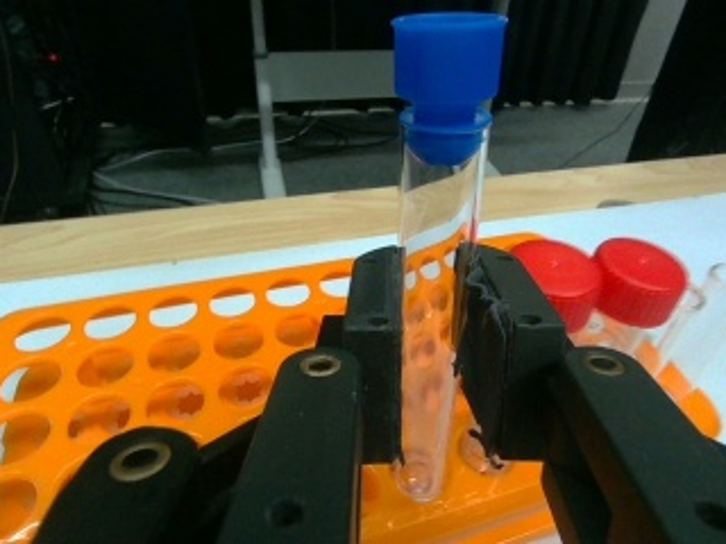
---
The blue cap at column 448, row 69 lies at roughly 2 inches from the camera.
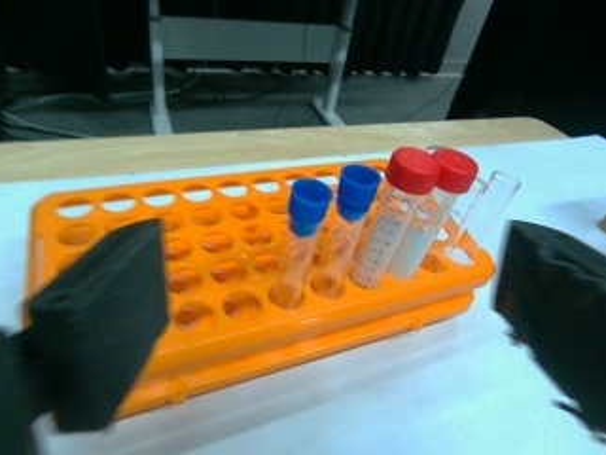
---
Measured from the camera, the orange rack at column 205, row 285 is 8 inches away.
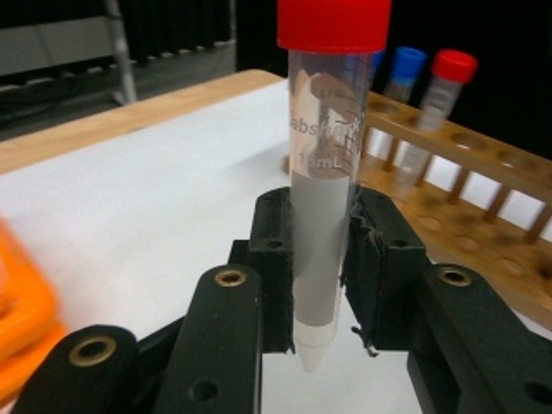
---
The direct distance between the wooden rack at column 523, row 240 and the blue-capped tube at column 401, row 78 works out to 6 inches.
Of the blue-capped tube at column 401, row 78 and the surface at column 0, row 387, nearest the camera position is the surface at column 0, row 387.
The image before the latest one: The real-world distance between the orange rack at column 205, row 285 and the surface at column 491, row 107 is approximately 58 inches.
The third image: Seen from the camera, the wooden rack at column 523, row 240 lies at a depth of 11 inches.
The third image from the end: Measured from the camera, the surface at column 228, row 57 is 74 inches away.
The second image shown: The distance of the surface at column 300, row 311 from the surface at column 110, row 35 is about 80 inches.
